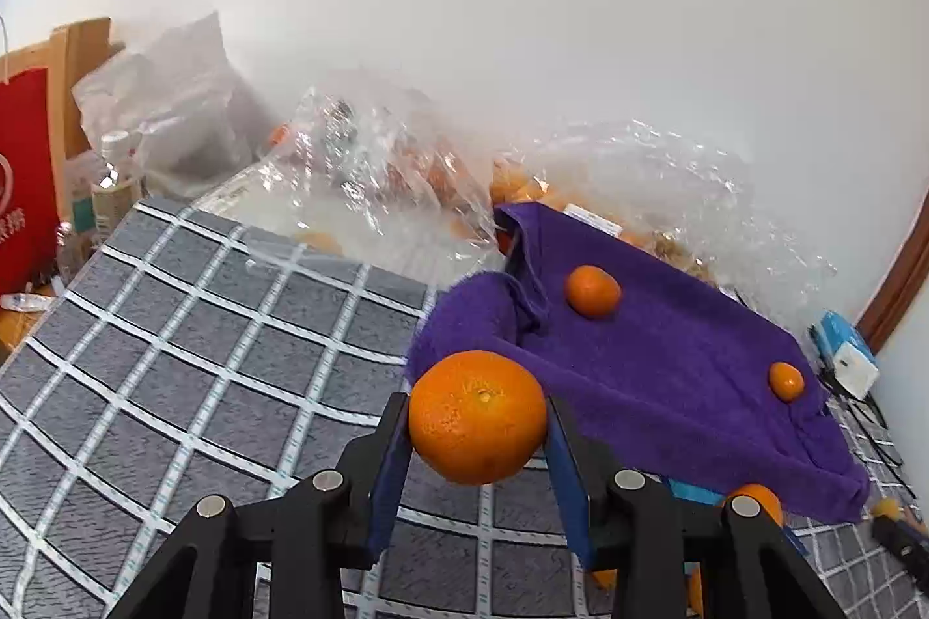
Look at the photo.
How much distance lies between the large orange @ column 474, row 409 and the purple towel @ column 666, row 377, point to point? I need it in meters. I'd say 0.209 m.
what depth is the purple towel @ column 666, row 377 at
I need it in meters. Close to 0.257 m.
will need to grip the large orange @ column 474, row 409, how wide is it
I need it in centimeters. About 3.7 cm.
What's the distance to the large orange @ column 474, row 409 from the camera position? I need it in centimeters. Around 9.9 cm.
